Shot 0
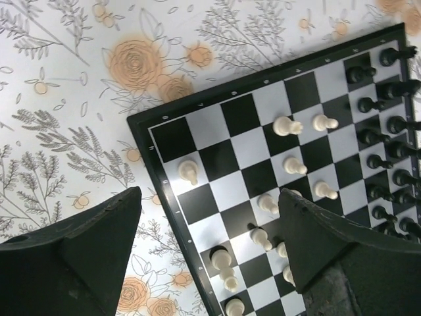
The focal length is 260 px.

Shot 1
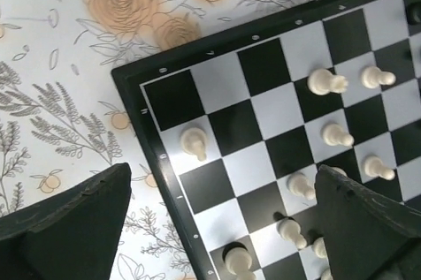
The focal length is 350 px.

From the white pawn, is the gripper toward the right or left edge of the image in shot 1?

Left.

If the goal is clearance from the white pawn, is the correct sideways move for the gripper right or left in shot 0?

Left.

